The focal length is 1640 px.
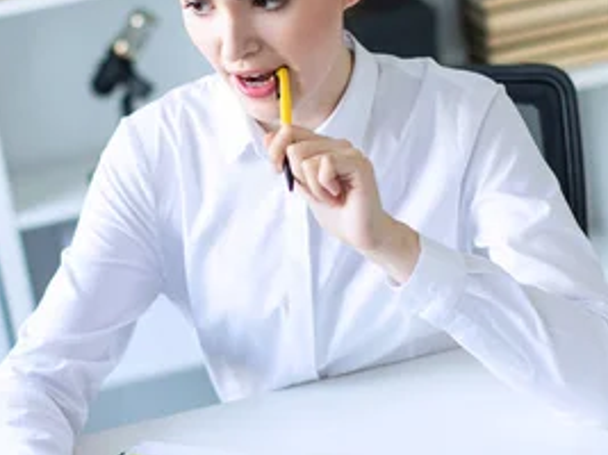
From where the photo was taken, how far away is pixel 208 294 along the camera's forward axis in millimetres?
1816

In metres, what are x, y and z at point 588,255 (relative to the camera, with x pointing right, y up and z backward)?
(0.28, -0.03, -1.64)

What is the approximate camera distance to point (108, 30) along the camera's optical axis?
10.2ft

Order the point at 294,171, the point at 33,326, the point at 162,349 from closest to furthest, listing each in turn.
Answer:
1. the point at 294,171
2. the point at 33,326
3. the point at 162,349

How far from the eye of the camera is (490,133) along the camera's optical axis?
68.5 inches

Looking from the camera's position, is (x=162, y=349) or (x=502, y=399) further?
(x=162, y=349)

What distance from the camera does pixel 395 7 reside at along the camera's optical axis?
9.53ft

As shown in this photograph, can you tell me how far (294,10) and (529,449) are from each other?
49cm

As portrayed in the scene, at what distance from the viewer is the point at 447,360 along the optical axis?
5.53 ft

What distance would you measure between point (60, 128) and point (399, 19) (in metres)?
0.71

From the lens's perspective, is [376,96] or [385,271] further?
[376,96]

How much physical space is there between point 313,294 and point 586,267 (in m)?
0.31

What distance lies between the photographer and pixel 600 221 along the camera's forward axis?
3226mm

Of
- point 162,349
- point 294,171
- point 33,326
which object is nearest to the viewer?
point 294,171

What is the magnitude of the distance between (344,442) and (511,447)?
152 millimetres

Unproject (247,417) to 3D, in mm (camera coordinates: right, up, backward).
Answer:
(-55, -185, -1587)

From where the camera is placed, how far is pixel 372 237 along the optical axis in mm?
1445

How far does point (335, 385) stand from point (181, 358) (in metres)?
1.36

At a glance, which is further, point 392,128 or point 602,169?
point 602,169

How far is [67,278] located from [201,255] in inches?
6.6

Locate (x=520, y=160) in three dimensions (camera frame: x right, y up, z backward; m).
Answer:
(0.22, 0.07, -1.71)

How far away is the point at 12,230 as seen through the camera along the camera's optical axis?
2.83 meters

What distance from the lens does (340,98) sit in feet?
5.82
